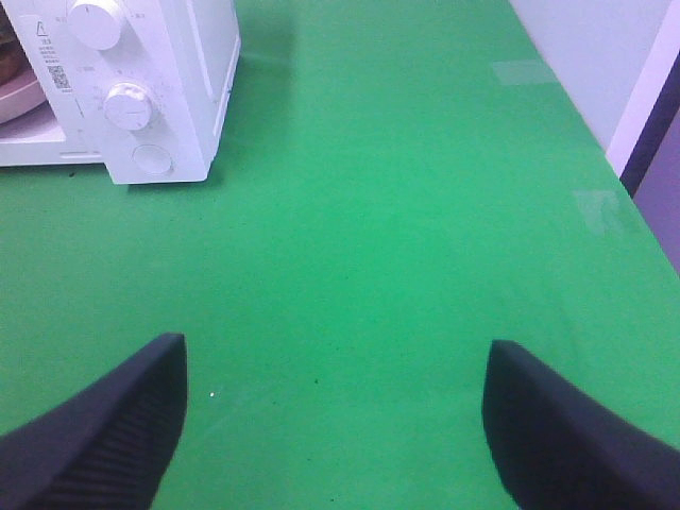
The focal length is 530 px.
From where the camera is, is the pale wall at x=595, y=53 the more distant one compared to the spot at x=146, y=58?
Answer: yes
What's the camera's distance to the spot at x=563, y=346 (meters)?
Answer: 0.409 m
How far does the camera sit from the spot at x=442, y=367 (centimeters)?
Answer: 40.0 cm
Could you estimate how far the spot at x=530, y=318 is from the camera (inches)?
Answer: 16.8 in
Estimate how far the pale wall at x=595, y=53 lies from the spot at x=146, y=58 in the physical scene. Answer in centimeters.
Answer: 45.9 cm
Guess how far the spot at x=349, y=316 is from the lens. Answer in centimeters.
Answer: 43.3 cm
